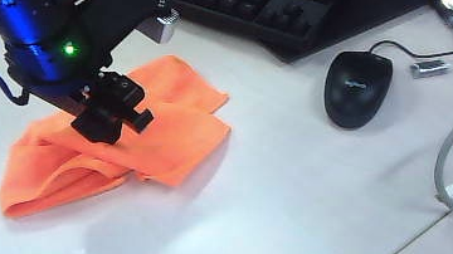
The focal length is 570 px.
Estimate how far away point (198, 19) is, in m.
0.700
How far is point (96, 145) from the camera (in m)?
0.517
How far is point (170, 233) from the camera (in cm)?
49.9
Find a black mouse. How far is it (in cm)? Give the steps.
Position in the image: (360, 77)
Edge pixels: (326, 80), (382, 99)
Size in pixels = √((382 - 326)² + (99 - 80)²) = 59 px
True size ≈ 5.7 cm
Depth = focal length · true size / size in pixels = 570 · 5.7 / 59 = 55.1 cm
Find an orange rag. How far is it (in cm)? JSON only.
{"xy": [54, 166], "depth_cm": 52.2}
